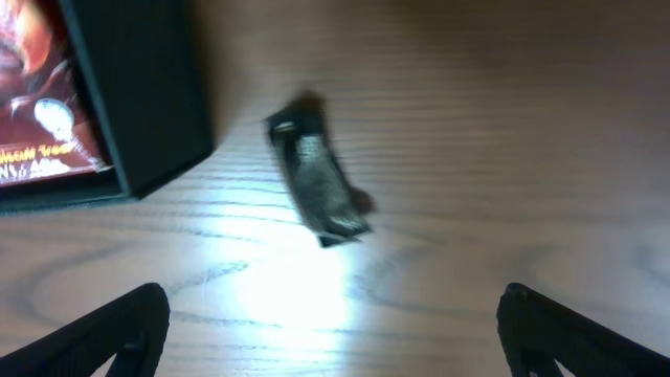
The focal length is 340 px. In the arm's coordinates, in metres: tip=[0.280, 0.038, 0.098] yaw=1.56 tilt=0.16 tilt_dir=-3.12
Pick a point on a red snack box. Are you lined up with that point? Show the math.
Red snack box: at (47, 141)
Going straight down, the gripper lands at: (333, 204)
Error right in the picture ≈ -0.092 m
Error up in the picture ≈ 0.044 m
Picture right, in the arm's axes = (cos(yaw), sin(yaw)) = (cos(1.56), sin(1.56)) = (0.011, 1.000)
Picture up, in the arm's axes = (-sin(yaw), cos(yaw)) = (-1.000, 0.011)
Move = error right × picture right + error up × picture up = -0.092 × (0.011, 1.000) + 0.044 × (-1.000, 0.011) = (-0.045, -0.092) m
Target = tip + move = (0.280, 0.038) + (-0.045, -0.092) = (0.235, -0.054) m
Distance to move = √((-0.045)² + (-0.092)²) = 0.102 m
Lined up (within 0.02 m)? 0.102 ≥ 0.02, so no
